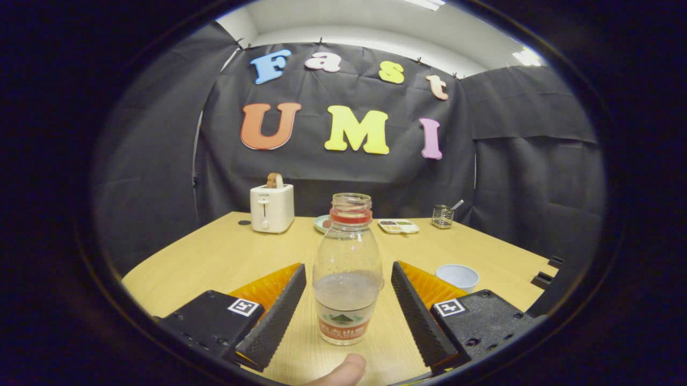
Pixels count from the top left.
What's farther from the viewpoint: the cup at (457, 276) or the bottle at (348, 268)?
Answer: cup
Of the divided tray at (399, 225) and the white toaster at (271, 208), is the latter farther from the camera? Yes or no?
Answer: no
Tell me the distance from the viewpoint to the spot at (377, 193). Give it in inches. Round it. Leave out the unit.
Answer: 34
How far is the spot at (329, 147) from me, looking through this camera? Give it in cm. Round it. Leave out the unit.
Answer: 80
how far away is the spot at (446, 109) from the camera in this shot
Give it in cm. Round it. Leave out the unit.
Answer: 90
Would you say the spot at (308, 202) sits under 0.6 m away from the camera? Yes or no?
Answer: no
